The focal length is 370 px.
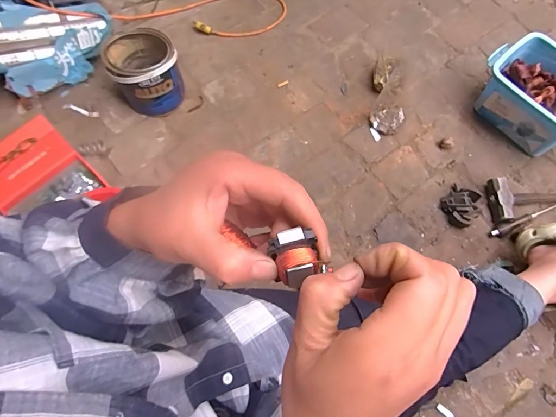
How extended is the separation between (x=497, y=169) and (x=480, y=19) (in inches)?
18.59

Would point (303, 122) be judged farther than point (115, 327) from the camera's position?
Yes

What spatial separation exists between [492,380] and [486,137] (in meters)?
0.586

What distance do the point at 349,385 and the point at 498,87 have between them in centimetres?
91.6

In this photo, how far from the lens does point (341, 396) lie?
16.7cm

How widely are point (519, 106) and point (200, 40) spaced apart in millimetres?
859

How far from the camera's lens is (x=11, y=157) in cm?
96.3

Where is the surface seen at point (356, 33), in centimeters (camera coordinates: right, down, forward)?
(22.9, -50.9, 105.4)

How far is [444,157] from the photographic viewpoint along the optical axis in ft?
3.005

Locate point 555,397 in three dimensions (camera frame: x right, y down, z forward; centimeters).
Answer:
(56.1, 38.2, 71.1)

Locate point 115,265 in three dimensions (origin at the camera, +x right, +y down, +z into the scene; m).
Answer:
(-0.122, 0.043, 0.282)

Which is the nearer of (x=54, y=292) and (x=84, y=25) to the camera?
(x=54, y=292)

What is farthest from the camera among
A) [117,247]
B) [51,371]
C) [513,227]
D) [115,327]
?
[513,227]

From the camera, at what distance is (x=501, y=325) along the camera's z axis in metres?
0.575

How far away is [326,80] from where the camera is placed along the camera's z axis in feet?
3.308

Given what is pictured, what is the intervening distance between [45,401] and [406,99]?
0.971 m

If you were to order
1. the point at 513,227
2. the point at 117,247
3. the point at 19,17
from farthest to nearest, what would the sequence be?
the point at 19,17 > the point at 513,227 > the point at 117,247

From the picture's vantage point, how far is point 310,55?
40.94 inches

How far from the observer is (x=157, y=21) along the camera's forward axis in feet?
3.557

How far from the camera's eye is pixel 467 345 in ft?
1.811

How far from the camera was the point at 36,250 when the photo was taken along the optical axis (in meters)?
0.288

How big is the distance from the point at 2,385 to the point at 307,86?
0.936m

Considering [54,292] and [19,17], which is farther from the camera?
[19,17]
